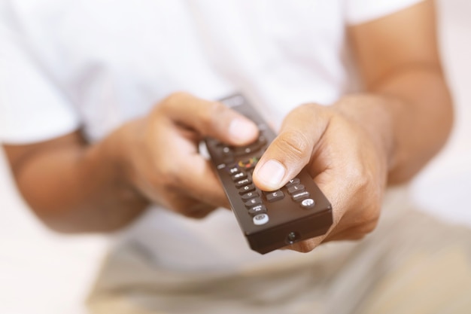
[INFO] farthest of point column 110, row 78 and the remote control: Point column 110, row 78
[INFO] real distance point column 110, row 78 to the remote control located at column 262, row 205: 29.7 centimetres
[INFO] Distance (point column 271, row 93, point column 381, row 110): 13.8 centimetres
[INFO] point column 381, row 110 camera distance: 68.0 centimetres
